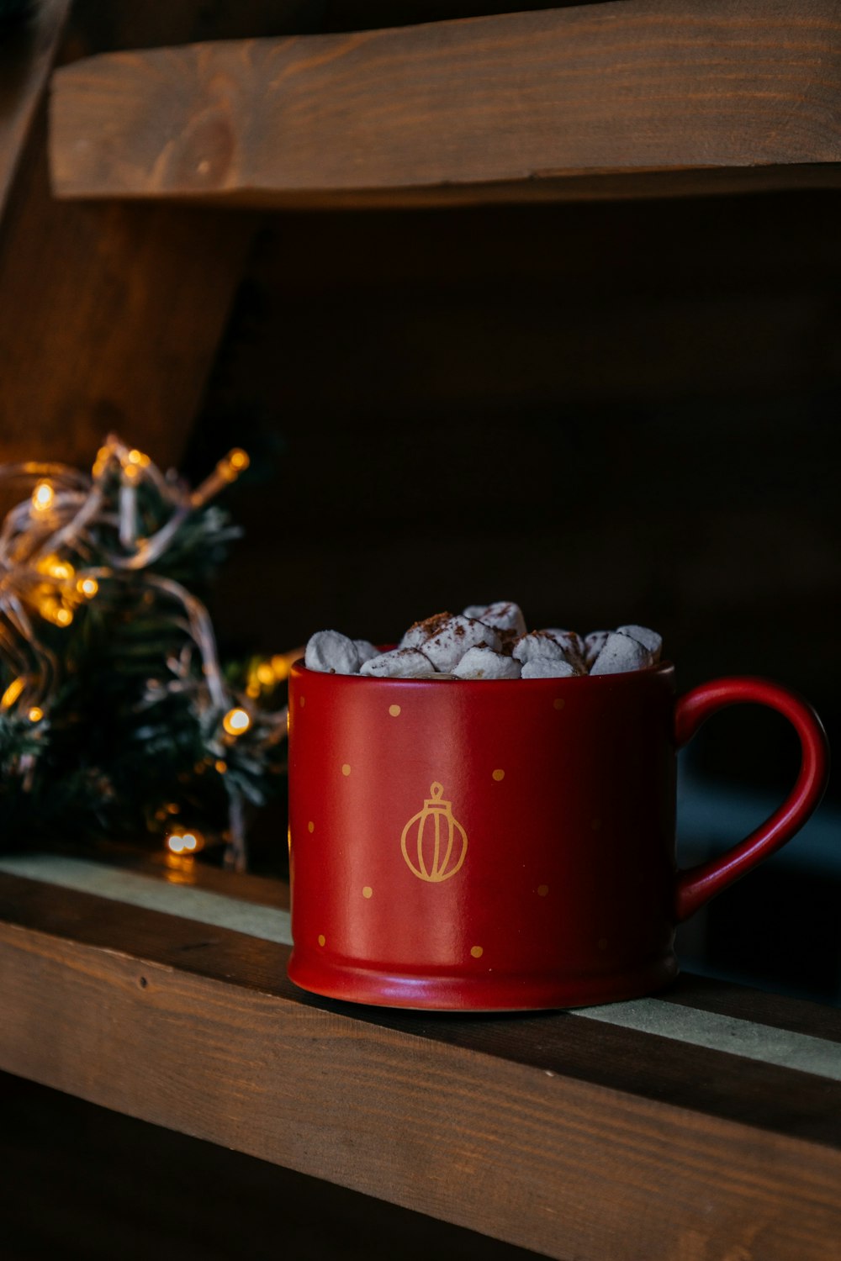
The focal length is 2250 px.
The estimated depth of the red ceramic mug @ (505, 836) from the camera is 51.5 centimetres.
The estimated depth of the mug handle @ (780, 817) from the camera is 53.0 centimetres.
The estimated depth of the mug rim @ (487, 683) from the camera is 51.4 centimetres.
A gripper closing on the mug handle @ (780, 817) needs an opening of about 3.6 centimetres.
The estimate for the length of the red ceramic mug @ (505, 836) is 12.4 centimetres.
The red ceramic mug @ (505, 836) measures 7.6 centimetres across.
